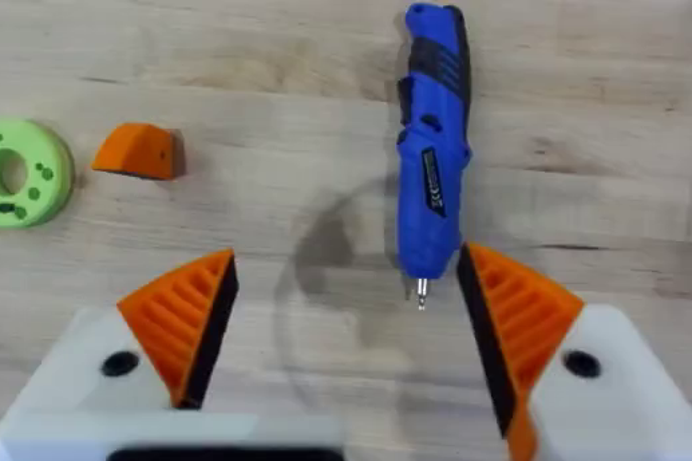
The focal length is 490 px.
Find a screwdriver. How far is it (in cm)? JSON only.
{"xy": [433, 148], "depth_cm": 35.4}
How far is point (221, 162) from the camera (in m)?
0.405
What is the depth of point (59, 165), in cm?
39.3
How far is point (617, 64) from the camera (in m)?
0.388
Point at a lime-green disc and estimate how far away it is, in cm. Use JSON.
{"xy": [7, 138], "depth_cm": 39.2}
